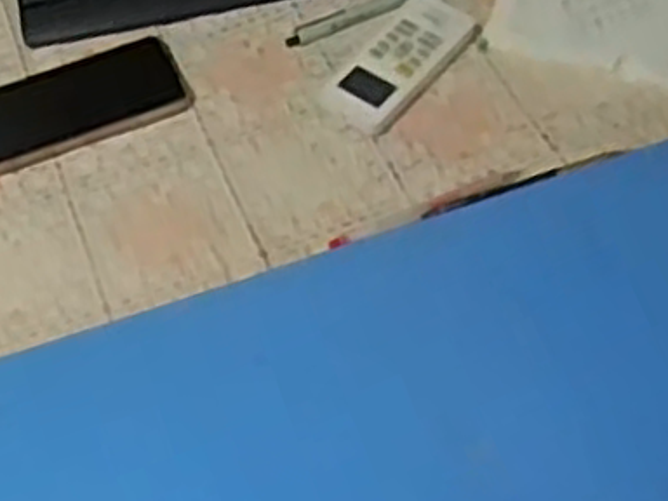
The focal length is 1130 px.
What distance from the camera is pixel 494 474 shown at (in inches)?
25.22

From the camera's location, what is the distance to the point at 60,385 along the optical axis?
67.1cm

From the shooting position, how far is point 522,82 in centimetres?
82.8

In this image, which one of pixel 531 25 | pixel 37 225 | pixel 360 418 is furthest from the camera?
pixel 531 25

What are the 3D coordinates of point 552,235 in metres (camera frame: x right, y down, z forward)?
(0.138, -0.010, 0.733)

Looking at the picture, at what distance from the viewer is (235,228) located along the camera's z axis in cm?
75.9

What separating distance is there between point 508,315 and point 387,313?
7.4 centimetres

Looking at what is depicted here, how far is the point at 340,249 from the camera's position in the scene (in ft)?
2.43

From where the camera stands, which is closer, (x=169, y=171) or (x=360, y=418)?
(x=360, y=418)

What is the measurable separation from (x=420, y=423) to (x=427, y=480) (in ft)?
0.11

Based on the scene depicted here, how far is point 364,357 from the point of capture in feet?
2.24

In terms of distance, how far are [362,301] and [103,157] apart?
22.3 cm

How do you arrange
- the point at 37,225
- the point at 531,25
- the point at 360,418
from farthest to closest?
the point at 531,25 → the point at 37,225 → the point at 360,418

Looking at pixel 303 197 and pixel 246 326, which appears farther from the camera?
pixel 303 197

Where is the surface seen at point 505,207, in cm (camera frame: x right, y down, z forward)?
(11.2, -2.8, 75.0)

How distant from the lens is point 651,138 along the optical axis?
0.80m

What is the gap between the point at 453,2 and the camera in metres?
0.86

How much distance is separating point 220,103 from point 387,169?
0.14 m

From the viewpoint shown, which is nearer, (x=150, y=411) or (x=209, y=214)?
(x=150, y=411)

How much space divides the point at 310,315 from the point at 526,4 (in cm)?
31.4

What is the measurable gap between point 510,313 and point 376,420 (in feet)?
0.36

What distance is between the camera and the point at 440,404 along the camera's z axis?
664 mm

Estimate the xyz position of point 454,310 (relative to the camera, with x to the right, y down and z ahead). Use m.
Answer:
(0.074, 0.036, 0.704)
